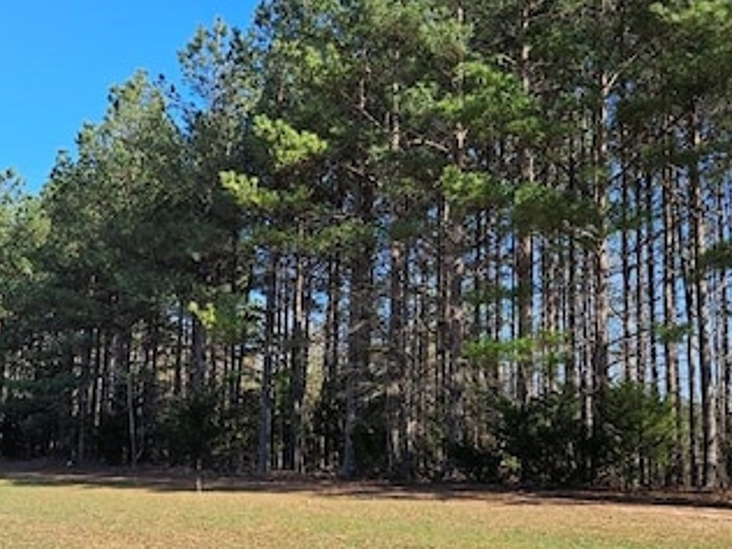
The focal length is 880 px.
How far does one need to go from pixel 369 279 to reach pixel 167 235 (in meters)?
6.88

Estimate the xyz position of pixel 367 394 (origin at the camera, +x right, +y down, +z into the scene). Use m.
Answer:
(-0.02, 3.93, 28.91)

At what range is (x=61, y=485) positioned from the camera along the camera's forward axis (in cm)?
2460

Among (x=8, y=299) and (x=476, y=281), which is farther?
(x=8, y=299)

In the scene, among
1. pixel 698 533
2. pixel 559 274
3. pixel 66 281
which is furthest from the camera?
pixel 66 281

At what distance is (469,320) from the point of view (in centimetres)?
2767

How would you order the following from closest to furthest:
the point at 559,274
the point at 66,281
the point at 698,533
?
the point at 698,533 → the point at 559,274 → the point at 66,281

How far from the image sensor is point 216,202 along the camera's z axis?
2766cm

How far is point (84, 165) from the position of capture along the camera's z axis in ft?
113

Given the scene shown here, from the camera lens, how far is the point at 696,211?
836 inches

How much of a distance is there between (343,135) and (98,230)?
1241 centimetres

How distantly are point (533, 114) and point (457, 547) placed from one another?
39.7 ft

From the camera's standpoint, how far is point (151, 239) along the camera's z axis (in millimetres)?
28930

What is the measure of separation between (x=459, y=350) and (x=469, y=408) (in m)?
4.60

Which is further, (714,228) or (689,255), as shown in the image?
(714,228)

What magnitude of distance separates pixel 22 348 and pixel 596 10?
34793 mm

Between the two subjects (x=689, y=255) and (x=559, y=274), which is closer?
(x=689, y=255)

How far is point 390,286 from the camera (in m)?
26.4

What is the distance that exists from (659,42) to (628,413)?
826 centimetres

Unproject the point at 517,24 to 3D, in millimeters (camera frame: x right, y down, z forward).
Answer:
(3805, -6397, 23073)

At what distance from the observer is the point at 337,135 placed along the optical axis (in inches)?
942

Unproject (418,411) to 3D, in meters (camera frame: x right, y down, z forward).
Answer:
(1.53, 4.19, 27.35)

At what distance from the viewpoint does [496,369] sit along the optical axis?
2444 cm
